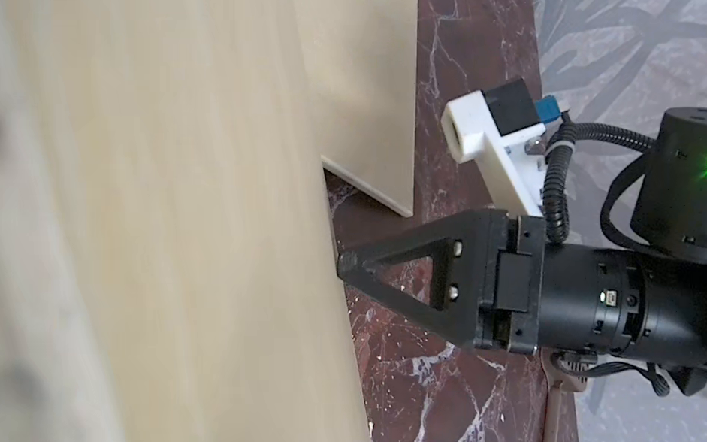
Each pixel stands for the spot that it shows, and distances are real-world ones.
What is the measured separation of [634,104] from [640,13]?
111 mm

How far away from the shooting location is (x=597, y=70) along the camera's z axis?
77.0cm

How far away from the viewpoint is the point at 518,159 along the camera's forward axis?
305mm

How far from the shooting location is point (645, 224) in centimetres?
28.4

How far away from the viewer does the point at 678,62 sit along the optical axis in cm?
70.9

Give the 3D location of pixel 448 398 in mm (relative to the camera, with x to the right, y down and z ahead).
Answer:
(82, 149, 457)

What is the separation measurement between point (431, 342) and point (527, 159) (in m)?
0.198

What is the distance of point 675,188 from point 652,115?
20.43 inches

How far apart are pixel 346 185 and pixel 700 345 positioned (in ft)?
0.747

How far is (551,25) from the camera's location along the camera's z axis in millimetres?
814

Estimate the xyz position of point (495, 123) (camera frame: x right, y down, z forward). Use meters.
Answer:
(0.079, -0.051, 0.307)

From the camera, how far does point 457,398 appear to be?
0.469m

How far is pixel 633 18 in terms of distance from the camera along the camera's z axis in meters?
0.745

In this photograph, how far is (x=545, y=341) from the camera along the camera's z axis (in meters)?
0.286

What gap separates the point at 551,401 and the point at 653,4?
0.501 meters

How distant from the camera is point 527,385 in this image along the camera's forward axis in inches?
22.85

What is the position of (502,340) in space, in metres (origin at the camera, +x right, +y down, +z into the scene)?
(0.073, 0.057, 0.266)
